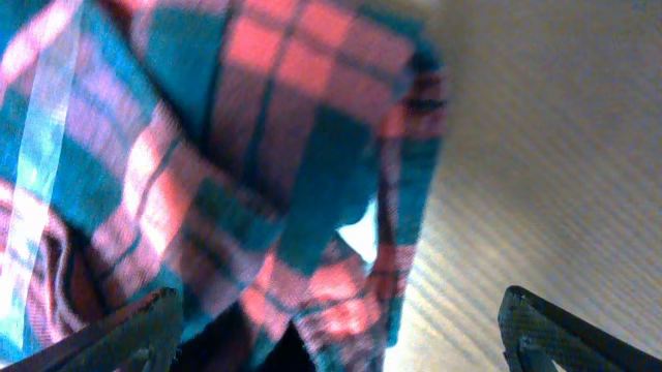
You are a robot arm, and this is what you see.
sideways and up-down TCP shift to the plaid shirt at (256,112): left: 2.0 cm / up: 5.1 cm
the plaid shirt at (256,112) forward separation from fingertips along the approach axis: 1.8 cm
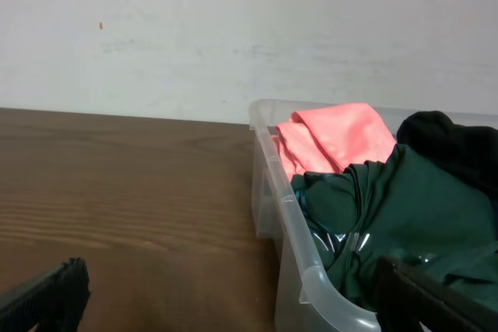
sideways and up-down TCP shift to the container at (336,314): right: 5.2 cm / down: 4.7 cm
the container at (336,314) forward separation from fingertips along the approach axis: 2.1 cm
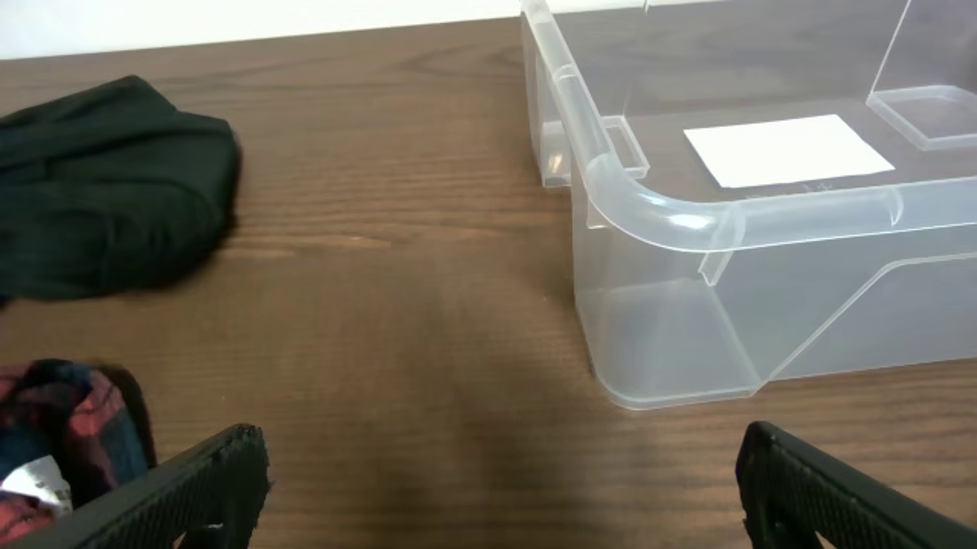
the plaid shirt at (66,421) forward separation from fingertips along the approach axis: 10.2 cm
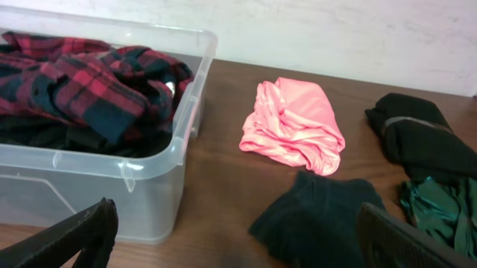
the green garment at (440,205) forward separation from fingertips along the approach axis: 14.0 cm
